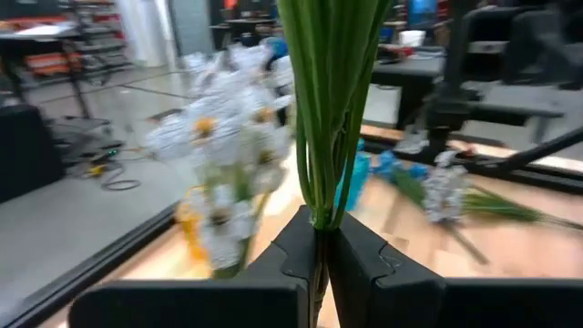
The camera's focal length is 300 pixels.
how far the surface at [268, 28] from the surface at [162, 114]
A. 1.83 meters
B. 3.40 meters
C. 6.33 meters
A

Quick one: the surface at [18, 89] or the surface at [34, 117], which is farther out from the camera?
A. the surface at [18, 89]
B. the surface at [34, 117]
A

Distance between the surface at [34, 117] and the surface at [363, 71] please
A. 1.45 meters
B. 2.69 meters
B

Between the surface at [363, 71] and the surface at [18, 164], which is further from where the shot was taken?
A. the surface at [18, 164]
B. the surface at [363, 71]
A

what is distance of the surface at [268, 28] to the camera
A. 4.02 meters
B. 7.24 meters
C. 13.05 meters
A

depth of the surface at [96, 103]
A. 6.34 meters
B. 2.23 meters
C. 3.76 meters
C

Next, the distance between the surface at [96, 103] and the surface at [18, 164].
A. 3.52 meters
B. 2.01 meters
B

